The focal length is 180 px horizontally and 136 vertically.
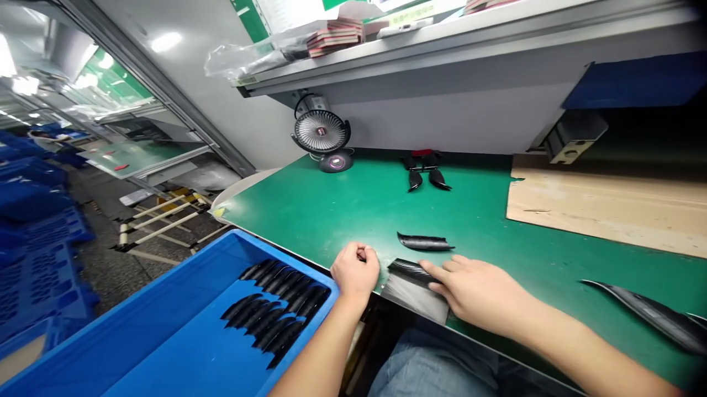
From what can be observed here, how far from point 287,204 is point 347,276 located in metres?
0.391

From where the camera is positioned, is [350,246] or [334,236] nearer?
[350,246]

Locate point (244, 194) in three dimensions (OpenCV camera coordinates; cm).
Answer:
(-45.5, -1.8, 68.7)

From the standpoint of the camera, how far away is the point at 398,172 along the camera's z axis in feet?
1.953

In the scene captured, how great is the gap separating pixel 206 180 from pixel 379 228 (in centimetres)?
240.9

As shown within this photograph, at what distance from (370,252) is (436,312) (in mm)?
148

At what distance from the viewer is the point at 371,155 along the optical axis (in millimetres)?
750

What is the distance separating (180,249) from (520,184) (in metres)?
2.801

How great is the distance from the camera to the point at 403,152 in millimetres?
708

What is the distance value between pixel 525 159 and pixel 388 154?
442mm

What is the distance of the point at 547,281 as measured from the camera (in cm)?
28.0

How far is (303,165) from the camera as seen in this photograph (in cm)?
79.4

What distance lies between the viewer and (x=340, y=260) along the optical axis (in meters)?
0.312

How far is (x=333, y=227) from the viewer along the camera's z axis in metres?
0.444

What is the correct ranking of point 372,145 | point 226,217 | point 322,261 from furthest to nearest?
point 372,145 > point 226,217 > point 322,261

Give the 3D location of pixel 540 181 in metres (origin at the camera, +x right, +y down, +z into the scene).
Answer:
(0.470, -0.059, 0.457)

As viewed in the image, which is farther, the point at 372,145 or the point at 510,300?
the point at 372,145

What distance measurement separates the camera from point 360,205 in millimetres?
497

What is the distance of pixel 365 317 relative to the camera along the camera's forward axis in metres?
0.510

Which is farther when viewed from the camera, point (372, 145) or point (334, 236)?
point (372, 145)

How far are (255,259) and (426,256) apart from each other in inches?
22.25

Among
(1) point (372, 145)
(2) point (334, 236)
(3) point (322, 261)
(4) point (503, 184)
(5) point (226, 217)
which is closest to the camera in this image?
(3) point (322, 261)

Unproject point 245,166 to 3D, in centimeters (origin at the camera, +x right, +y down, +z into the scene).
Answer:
(-112.0, -41.3, 169.8)
